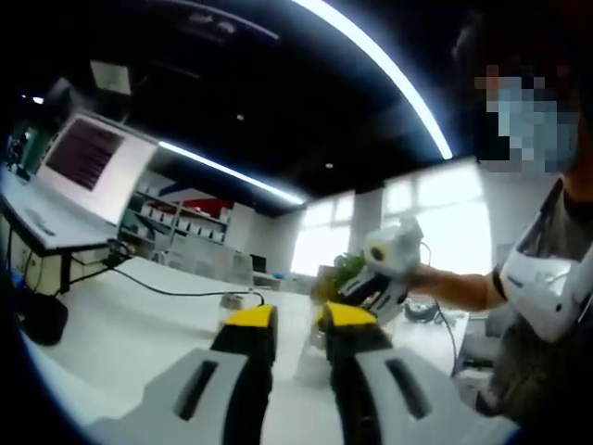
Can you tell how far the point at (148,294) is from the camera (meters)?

Roughly 0.357m

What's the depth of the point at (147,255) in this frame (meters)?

Roughly 3.736m

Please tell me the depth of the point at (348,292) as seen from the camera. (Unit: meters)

Roughly 0.270m

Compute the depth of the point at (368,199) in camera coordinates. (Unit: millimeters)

Roughly 3414mm

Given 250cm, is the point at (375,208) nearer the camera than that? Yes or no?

No

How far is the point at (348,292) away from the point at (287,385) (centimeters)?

Roughly 16.5cm

